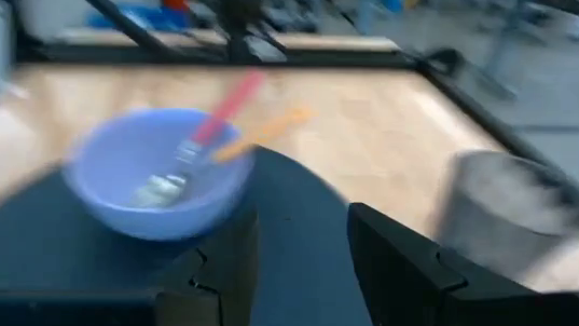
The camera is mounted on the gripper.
Operator: I want to know how far point (166, 279) is from the camera.
A) 2.4 inches
B) 4.5 inches
Robot: A)
Operator: Work out how far point (363, 32) is from the camera's viewpoint.
A) 102.1 inches
B) 56.9 inches
Robot: A)
Operator: Nearer to camera: point (513, 246), or point (194, 181)?
A) point (194, 181)
B) point (513, 246)
Robot: B)
Operator: Point (42, 280) — depth?
A) 16.5 inches
B) 40.6 inches
C) 25.9 inches
D) 10.6 inches
Robot: D)
Operator: What's the z-distance of point (161, 113) from the camera?
A) 54.7 inches
B) 13.7 inches
C) 27.4 inches
D) 109.2 inches
Robot: B)
Operator: Camera distance of point (120, 213)?
A) 30.0 inches
B) 17.2 inches
C) 9.9 inches
D) 5.7 inches
Robot: C)
Operator: What's the spatial distance between point (194, 181) and point (166, 279)?
A) 11.5 inches
B) 5.4 inches
Robot: A)
